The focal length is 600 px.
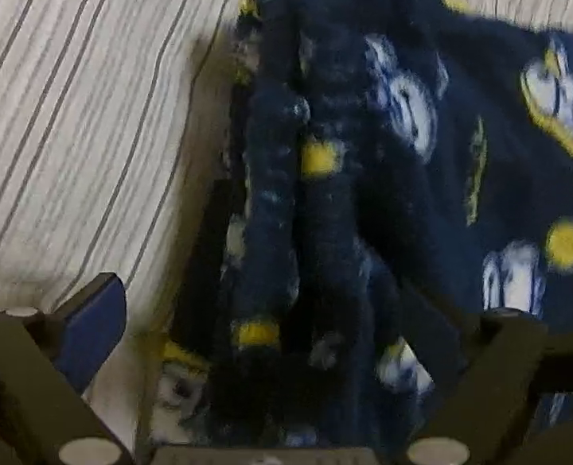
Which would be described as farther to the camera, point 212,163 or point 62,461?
point 212,163

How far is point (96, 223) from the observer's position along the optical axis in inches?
8.72

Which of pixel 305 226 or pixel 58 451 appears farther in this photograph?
pixel 305 226

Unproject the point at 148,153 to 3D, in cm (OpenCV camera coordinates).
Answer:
(-5.5, -3.1, 23.3)

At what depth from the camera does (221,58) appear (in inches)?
10.07

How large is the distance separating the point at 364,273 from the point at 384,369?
0.044m

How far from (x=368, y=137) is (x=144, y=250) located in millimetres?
100

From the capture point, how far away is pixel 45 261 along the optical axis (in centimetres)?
21.3

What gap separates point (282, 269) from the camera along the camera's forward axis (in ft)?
0.619

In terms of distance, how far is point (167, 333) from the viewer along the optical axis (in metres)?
0.239

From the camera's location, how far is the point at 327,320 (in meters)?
0.192

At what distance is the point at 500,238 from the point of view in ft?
0.882

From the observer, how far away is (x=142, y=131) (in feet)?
0.759

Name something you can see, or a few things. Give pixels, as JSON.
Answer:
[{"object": "folded navy fleece garment", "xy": [436, 174]}]

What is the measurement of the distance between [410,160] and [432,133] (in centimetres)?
2.7

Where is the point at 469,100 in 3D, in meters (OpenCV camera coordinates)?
(0.080, -0.055, 0.244)

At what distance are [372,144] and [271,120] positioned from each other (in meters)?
0.036

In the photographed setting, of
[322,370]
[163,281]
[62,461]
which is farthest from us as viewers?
[163,281]
